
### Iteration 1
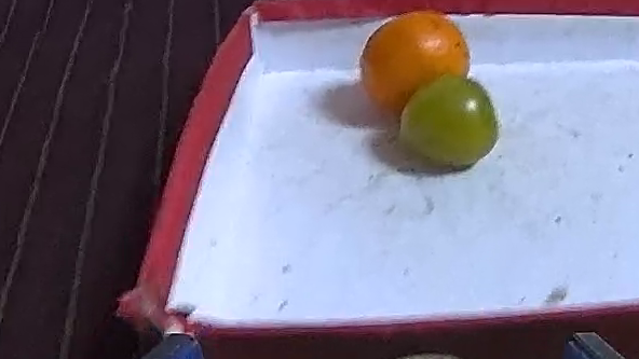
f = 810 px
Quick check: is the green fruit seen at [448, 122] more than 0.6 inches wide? yes
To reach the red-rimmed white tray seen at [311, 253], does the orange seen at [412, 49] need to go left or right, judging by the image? left
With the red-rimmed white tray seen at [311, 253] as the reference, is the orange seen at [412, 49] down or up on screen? up
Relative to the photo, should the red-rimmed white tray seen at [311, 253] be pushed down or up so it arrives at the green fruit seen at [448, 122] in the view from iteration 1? up
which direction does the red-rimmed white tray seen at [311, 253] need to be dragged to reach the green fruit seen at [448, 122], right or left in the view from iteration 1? right

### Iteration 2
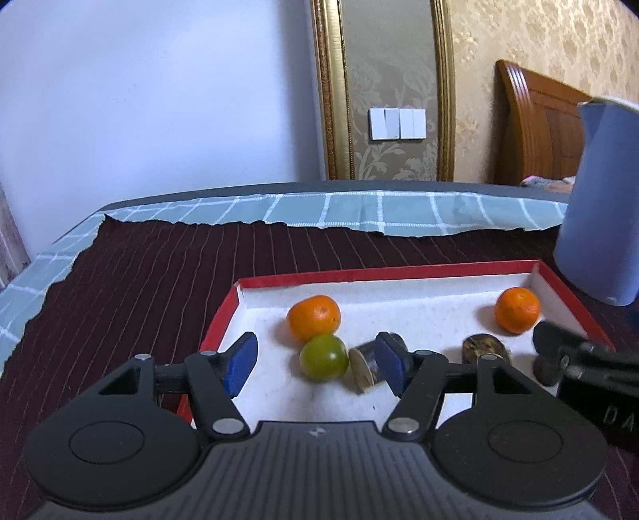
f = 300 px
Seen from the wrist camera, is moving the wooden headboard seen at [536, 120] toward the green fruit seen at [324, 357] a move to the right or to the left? left
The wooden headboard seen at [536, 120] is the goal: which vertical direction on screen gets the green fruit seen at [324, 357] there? up
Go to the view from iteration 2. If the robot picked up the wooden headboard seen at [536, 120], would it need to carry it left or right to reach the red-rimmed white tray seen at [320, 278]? left
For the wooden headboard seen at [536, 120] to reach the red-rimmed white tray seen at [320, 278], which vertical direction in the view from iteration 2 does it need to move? down
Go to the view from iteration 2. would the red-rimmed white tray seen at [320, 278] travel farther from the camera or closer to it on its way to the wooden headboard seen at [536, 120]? farther
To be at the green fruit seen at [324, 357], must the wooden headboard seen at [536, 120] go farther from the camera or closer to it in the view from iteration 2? closer
